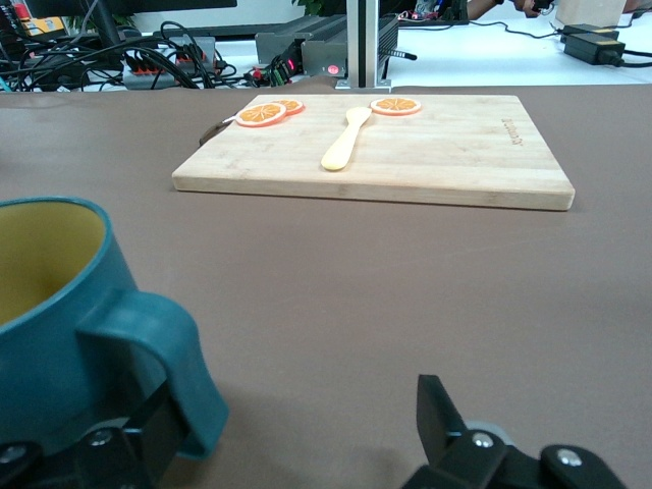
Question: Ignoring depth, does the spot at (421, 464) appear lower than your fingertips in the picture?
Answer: yes

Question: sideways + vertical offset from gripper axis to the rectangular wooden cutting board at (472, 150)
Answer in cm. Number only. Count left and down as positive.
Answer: -13.9, -13.4

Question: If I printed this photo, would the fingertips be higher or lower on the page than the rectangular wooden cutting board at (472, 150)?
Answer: lower

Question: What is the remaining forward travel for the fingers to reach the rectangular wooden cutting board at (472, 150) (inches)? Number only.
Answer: 8.0

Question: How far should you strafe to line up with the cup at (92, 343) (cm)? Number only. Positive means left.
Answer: 6.0

